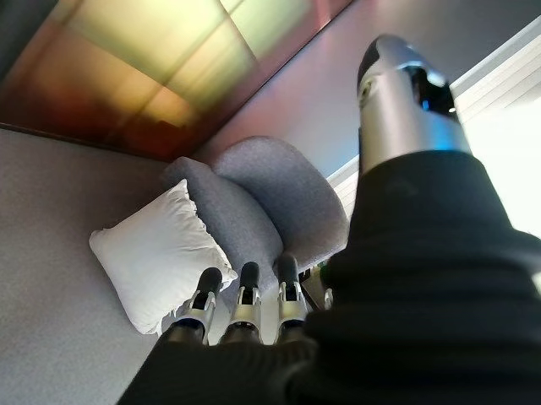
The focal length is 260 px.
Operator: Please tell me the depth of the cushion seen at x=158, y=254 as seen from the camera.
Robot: 0.82 m
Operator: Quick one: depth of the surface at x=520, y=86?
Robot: 2.02 m
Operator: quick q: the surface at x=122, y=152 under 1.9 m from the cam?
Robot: yes
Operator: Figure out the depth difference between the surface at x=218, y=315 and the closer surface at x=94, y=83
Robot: 0.19 m
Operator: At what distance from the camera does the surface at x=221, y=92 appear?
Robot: 1.56 m
